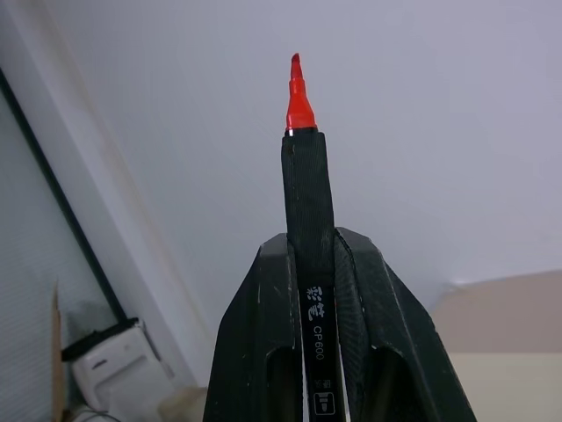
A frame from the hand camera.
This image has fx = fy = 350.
Point 242,92 vs the marker at 306,180: is the first one farther from the camera? Answer: yep
Estimate how far point 242,301 lies from point 234,309 in the physical scene. Report lengths in cm. Leave out the unit. Answer: 0.2
What's the depth to point 329,200? Report lengths in cm. Leave out the unit. Answer: 9.4
What's the distance from my viewpoint to point 260,289? Report lengths in cm. Leave out the unit. Answer: 7.1
